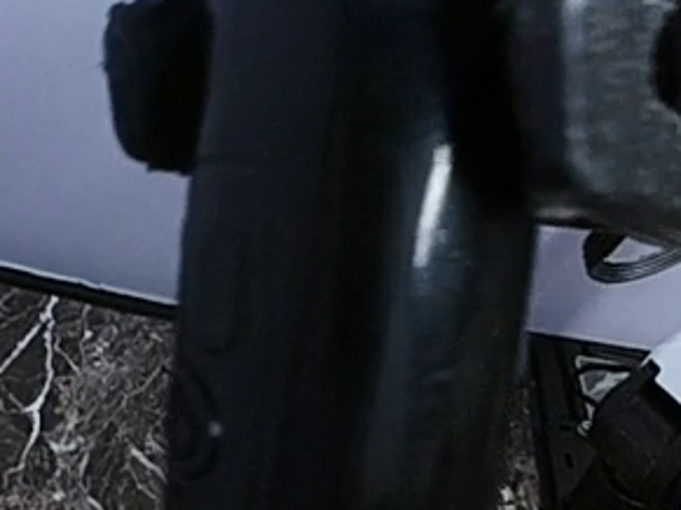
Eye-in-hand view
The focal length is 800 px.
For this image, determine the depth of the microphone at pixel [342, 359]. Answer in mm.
The camera is 65 mm from the microphone at pixel [342, 359].
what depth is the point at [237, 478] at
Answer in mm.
The depth is 68 mm.
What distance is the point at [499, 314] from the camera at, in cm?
That's 6.7 cm.
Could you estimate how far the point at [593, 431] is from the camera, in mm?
516 mm or so.
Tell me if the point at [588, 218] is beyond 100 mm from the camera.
No
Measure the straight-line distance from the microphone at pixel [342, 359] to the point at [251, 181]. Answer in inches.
Close to 0.6 in.
